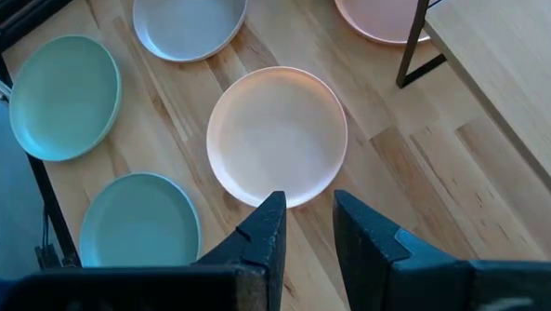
<question>I want to know how far point (530, 20) is from the camera. I need it in centimetres. Answer in JSON.</question>
<answer>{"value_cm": 22.3}</answer>
<question>Looking at this photo, is point (497, 150) or point (112, 92) farther from where the picture was taken? Answer in JSON.</question>
<answer>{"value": "point (112, 92)"}</answer>
<question>From the camera, how far is point (228, 131), in centimetres? Answer in JSON.</question>
<answer>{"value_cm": 42.6}</answer>
<question>Quick one: depth of point (313, 82), in centimetres? Answer in JSON.</question>
<answer>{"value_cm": 39.4}</answer>
